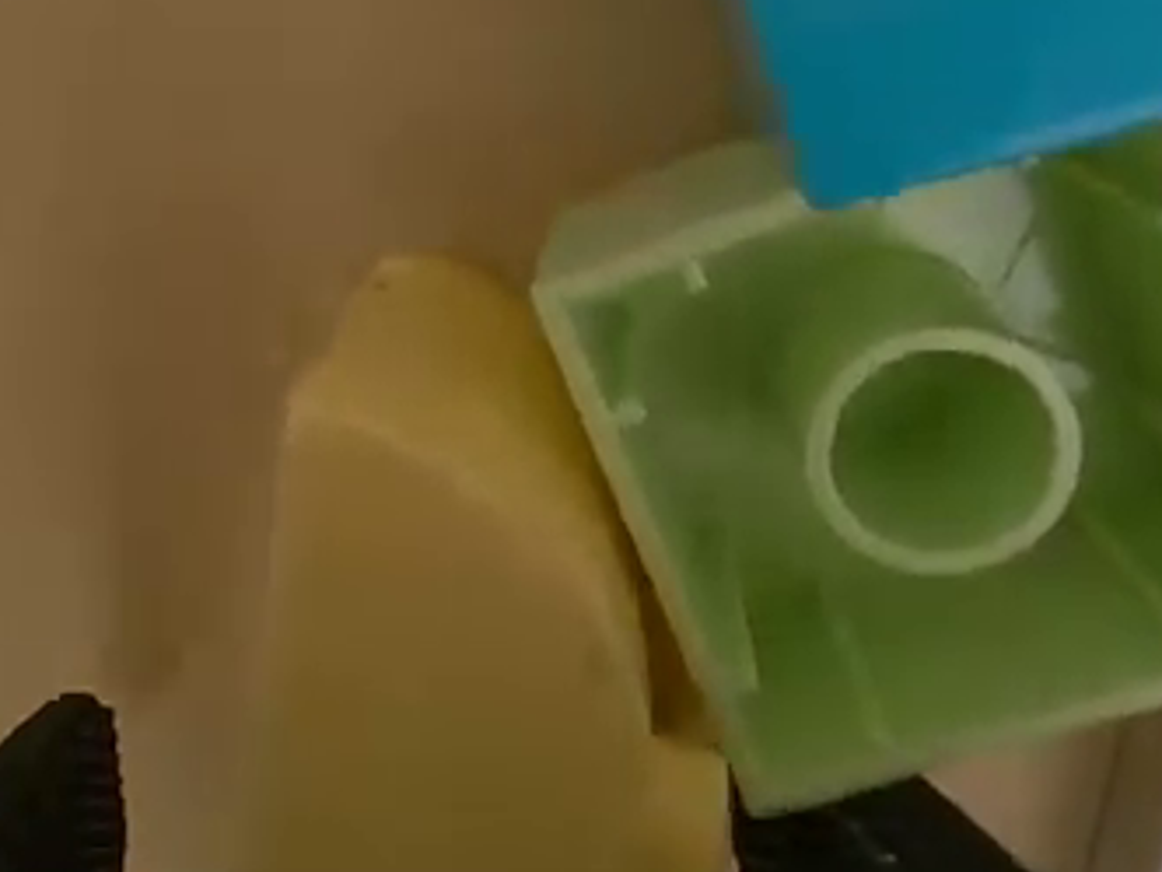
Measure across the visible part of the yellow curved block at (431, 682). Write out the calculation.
Real size ≈ 2.0 cm
Edge pixels: (266, 669), (649, 701)
Size in the image = √((649 − 266)² + (701 − 669)²) = 384 px
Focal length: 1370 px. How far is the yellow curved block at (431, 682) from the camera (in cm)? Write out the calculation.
Distance = focal length × real size ÷ size in the image = 1370 × 2.0 ÷ 384 = 7.1 cm
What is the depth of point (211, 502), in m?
0.101
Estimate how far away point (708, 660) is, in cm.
7.3
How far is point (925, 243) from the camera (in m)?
0.077
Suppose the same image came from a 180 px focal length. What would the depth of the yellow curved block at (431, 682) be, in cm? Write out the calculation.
Distance = focal length × real size ÷ size in the image = 180 × 2.0 ÷ 384 = 0.9 cm
